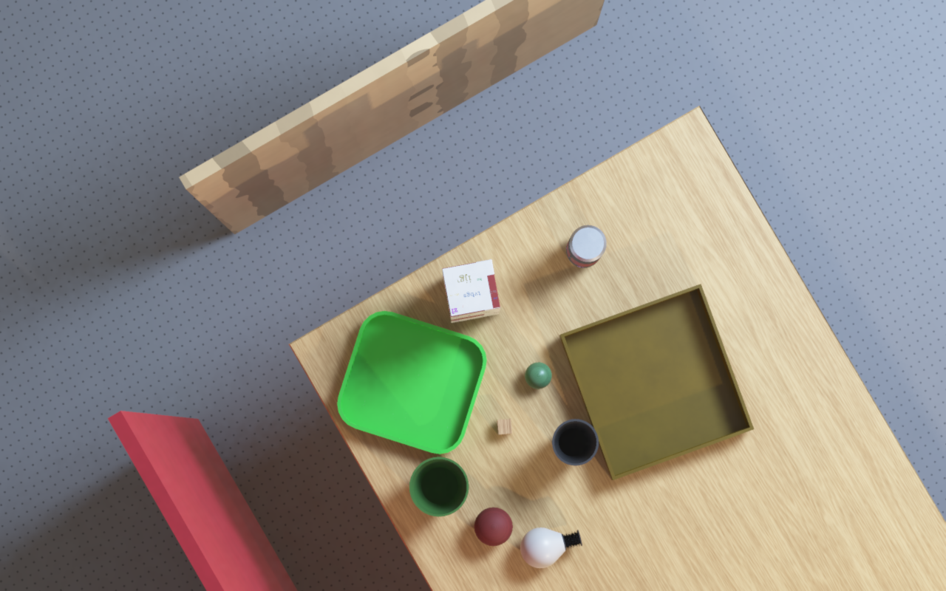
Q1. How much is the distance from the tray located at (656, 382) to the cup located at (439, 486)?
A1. 35 centimeters

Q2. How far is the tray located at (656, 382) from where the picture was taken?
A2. 391 centimeters

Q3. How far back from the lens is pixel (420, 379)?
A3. 391 centimeters

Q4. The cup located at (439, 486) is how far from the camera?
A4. 390 centimeters

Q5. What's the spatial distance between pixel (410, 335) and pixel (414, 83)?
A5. 40 centimeters

